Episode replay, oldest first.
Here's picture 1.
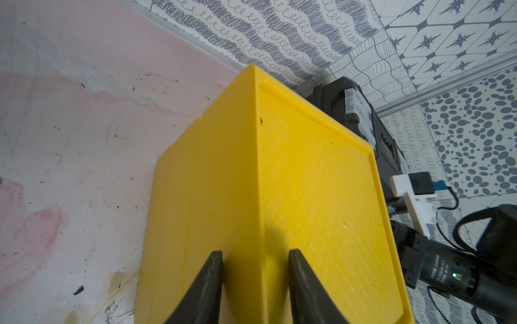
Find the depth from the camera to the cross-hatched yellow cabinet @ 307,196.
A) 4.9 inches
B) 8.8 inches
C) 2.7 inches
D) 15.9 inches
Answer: A)
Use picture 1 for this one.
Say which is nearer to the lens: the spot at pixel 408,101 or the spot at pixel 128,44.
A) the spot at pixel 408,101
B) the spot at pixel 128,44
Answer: B)
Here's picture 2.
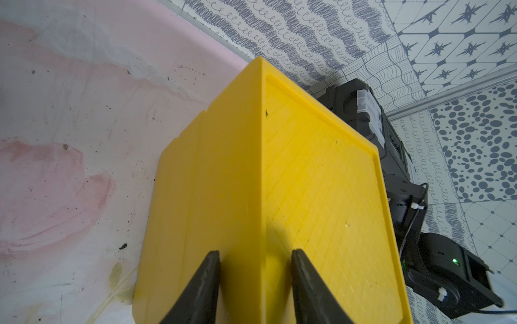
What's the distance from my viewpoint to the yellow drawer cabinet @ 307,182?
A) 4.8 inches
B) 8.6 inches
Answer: A)
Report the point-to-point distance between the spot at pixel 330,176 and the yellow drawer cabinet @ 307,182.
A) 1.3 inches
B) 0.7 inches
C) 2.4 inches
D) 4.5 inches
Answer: A)
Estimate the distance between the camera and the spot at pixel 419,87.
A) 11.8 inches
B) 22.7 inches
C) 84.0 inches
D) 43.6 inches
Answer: B)
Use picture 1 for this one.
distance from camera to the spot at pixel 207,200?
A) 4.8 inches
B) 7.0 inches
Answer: A)
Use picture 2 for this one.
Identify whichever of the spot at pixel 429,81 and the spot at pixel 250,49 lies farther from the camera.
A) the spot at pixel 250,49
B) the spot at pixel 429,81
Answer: B)
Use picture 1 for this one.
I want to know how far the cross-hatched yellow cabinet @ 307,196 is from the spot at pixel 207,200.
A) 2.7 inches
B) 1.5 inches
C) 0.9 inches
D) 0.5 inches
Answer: A)
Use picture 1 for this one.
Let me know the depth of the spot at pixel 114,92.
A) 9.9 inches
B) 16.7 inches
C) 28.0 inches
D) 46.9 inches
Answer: A)
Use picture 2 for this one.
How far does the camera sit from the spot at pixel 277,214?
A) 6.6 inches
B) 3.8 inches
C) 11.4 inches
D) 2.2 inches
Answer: B)
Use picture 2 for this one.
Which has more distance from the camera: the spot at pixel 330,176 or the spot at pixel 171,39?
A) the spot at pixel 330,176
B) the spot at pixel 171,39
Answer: B)
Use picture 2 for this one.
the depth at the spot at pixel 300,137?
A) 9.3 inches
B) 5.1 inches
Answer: B)
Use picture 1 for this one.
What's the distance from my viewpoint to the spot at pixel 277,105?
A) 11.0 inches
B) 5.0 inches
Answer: B)
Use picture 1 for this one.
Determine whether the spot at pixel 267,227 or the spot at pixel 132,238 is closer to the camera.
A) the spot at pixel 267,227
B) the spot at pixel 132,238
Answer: A)
